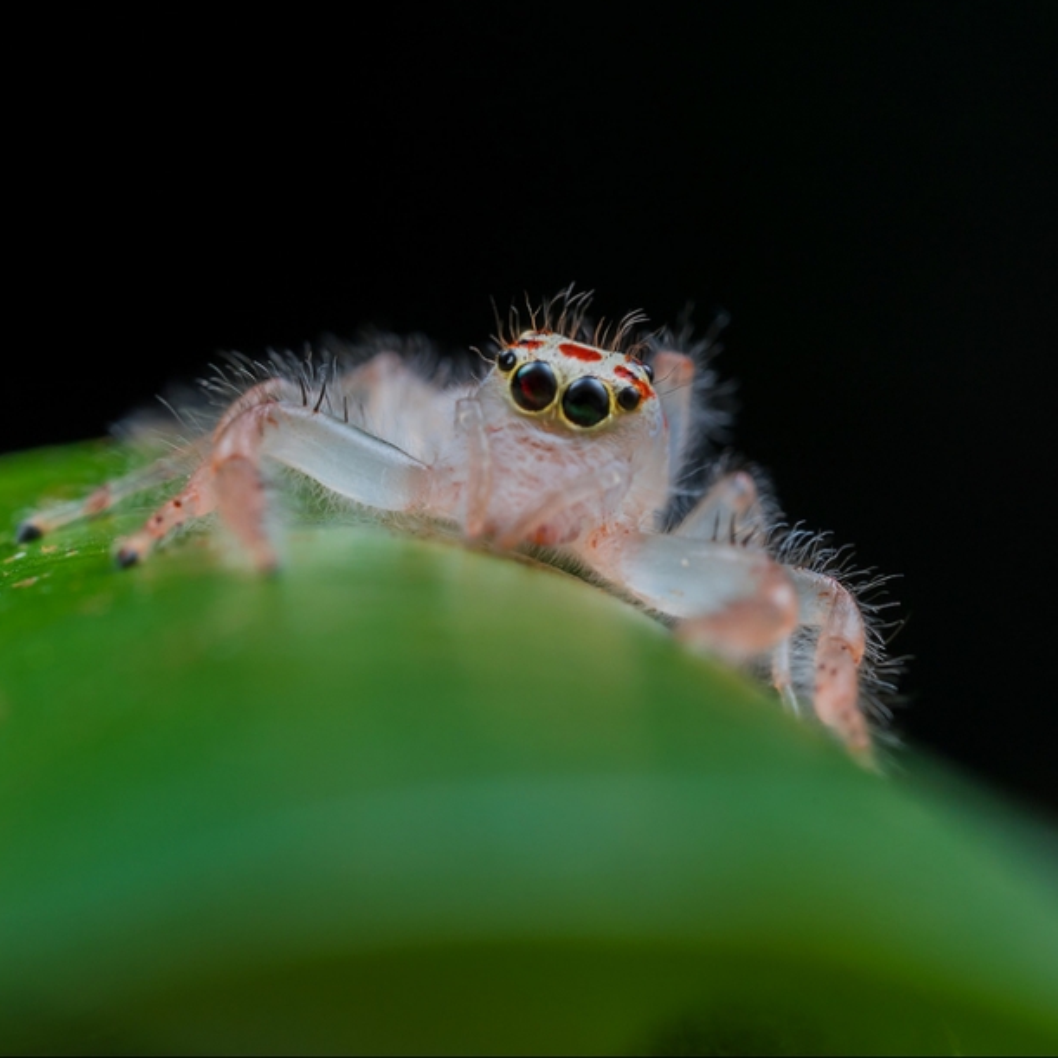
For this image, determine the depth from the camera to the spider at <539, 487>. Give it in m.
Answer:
0.030 metres.
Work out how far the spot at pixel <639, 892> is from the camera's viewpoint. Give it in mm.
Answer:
17 millimetres.
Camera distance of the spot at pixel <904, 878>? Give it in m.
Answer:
0.018 metres.
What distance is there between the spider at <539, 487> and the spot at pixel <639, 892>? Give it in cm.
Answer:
1.3 centimetres.
